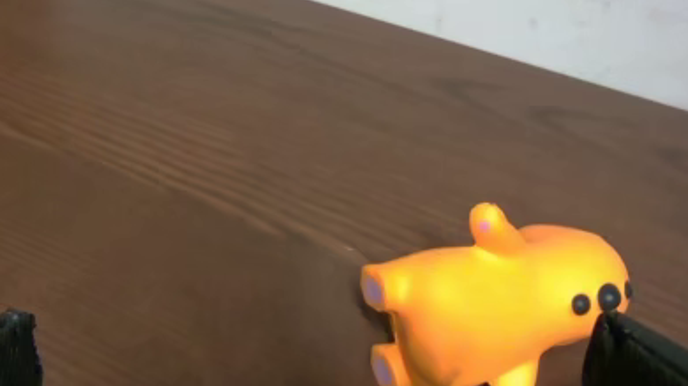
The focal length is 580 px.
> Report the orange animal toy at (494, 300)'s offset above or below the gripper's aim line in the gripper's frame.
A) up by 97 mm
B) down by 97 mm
B
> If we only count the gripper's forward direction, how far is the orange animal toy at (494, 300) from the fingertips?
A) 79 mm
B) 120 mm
B
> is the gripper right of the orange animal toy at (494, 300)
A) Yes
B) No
B
